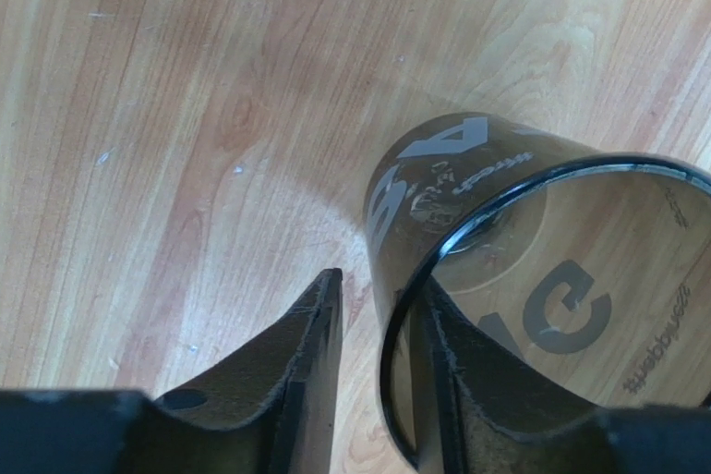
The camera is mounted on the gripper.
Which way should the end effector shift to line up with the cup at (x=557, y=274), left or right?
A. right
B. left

A.

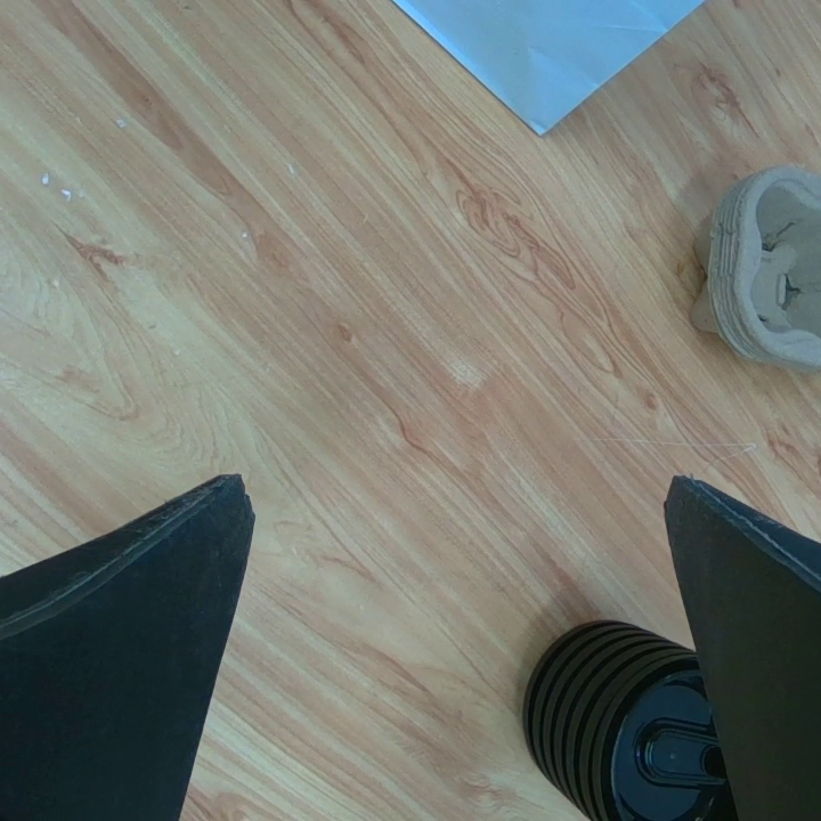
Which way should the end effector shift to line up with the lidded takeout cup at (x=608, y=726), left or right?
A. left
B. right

B.

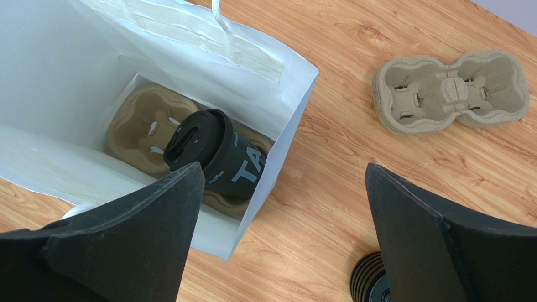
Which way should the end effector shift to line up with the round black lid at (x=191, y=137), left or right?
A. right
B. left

B.

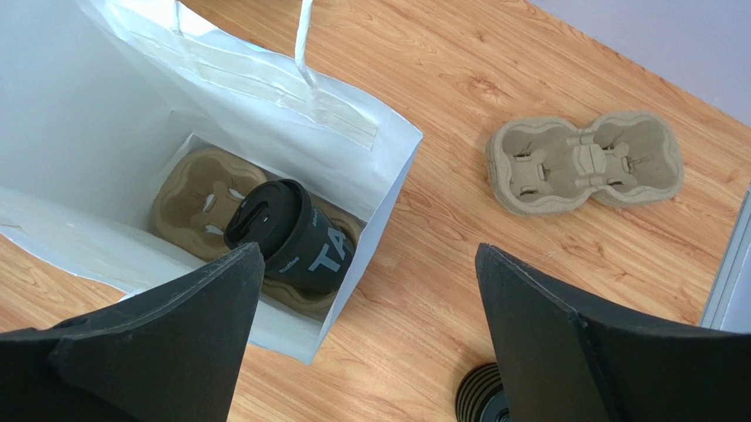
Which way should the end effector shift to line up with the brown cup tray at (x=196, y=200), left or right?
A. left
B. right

A.

